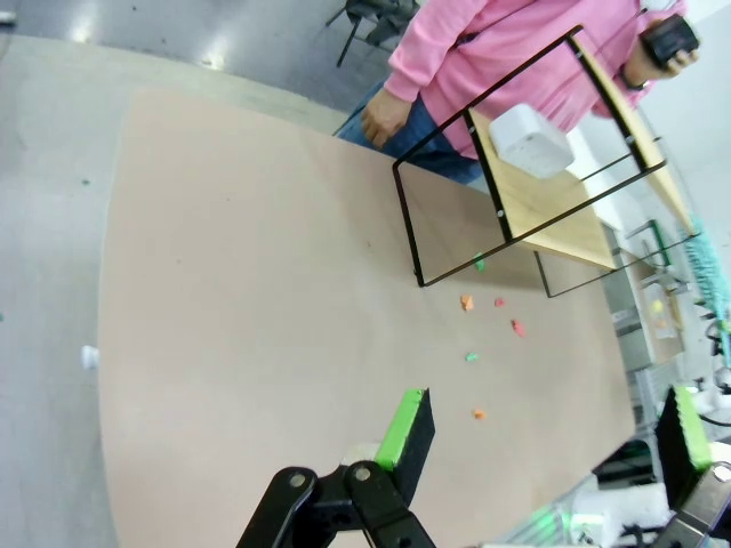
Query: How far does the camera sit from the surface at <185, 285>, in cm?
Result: 41.4 cm.
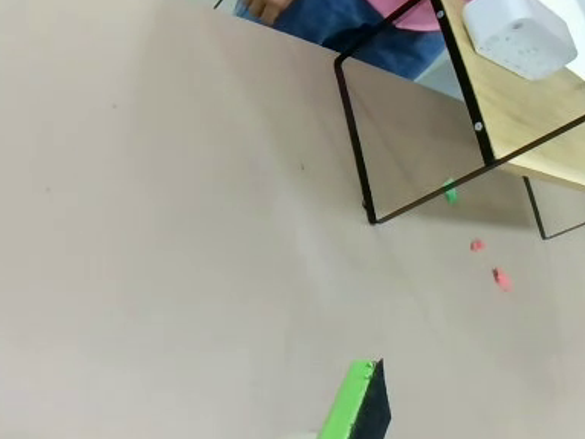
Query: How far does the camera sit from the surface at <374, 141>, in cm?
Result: 70.0 cm.
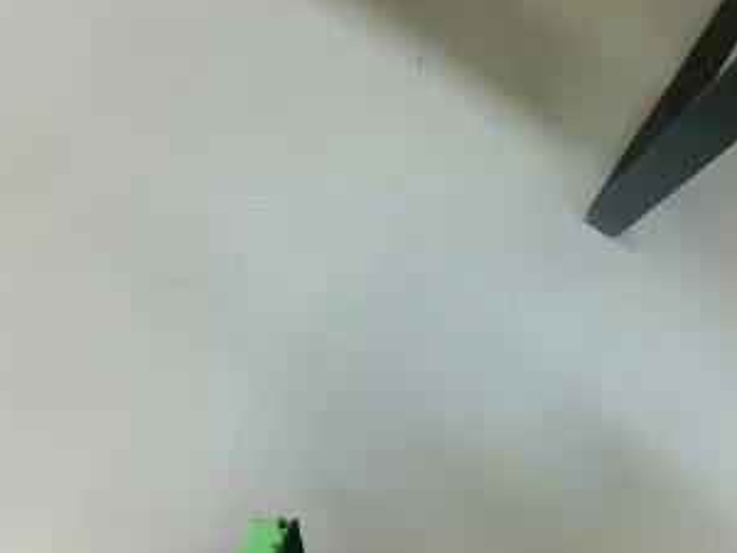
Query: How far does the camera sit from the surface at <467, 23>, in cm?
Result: 25.6 cm.
